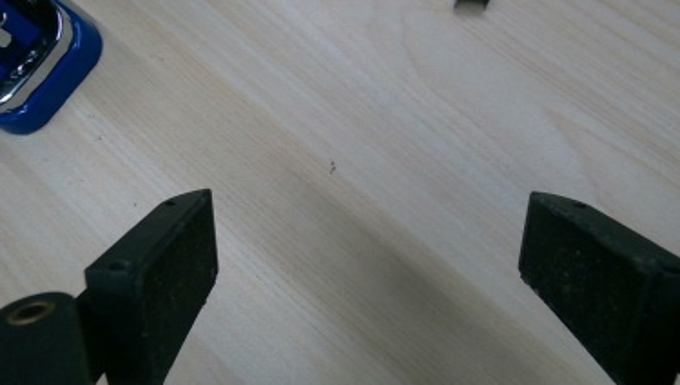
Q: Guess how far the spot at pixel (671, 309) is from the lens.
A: approximately 6.4 centimetres
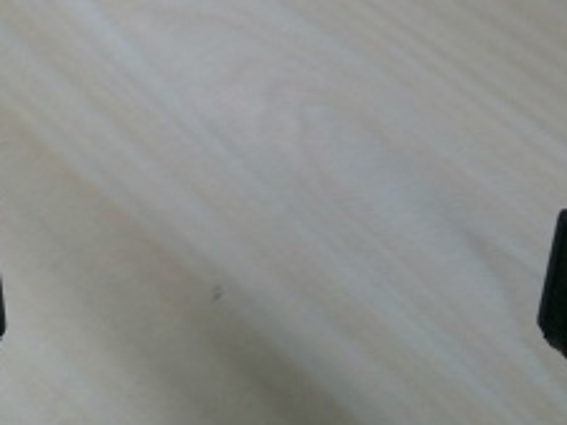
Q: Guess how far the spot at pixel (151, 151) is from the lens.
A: approximately 18.3 centimetres
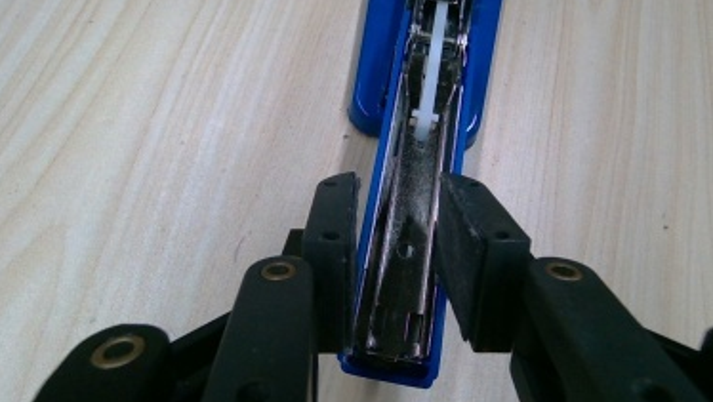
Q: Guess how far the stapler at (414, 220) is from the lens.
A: approximately 10.2 centimetres
